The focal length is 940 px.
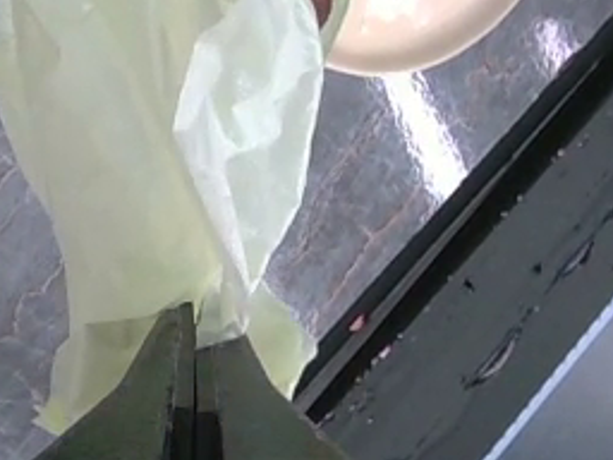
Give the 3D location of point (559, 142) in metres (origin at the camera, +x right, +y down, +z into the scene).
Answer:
(0.122, -0.043, 0.474)

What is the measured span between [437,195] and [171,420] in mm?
334

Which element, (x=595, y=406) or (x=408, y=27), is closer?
(x=408, y=27)

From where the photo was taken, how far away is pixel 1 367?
30.4 centimetres

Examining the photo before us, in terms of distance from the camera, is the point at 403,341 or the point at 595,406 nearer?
the point at 403,341

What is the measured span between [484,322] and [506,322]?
1.7 cm

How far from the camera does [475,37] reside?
0.38m

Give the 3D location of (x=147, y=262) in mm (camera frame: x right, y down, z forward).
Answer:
(-25, 5, 144)

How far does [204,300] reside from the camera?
14.2 cm

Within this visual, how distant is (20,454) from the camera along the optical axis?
12.60 inches

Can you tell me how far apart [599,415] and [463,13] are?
0.30m

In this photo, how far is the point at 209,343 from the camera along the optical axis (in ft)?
0.43

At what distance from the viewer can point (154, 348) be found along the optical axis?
4.87 inches

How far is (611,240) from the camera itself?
1.721ft

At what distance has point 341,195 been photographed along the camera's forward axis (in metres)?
0.38

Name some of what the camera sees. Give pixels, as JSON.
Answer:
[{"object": "film", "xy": [175, 207]}, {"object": "bag", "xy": [149, 109]}]

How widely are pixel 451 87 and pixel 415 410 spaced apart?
15.6 cm
